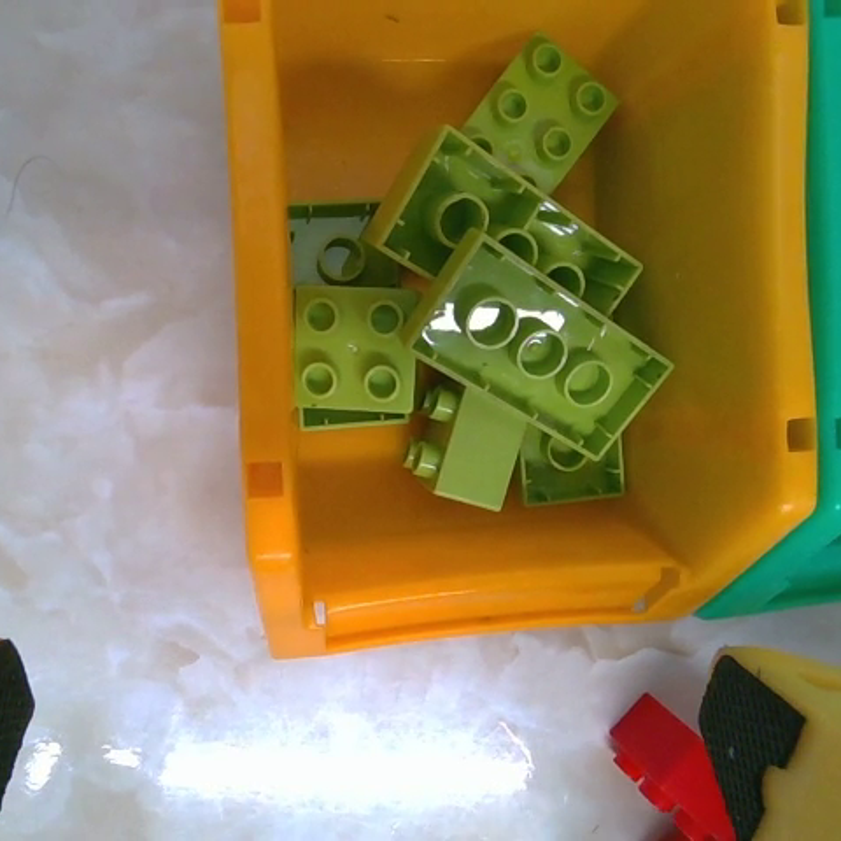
1. Pushing the light green lego at (494,325) over toward the red lego at (657,752): left or right, camera view?
right
2. To put the light green lego at (494,325) on the opposite side of the red lego at (657,752) in the camera's view, should it be moved right or left?
right
